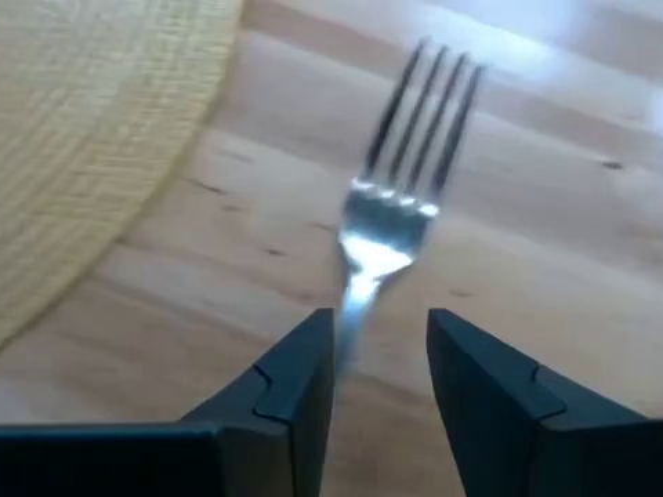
**Depth to point column 623, row 377, please. Tell me briefly.**
Somewhere near 13.0 cm.

**What's the depth of point column 133, row 417 in this frame? Tell me briefly.**
About 11.2 cm from the camera.

**What's the camera's distance to point column 373, row 51? Tell me briefly.**
Point column 373, row 51 sits about 16.1 cm away.

**please estimate depth for point column 395, row 336
Tell me briefly.**
Roughly 12.7 cm from the viewpoint.

**depth of point column 282, row 296
Tell me briefly.**
Maybe 12.8 cm.

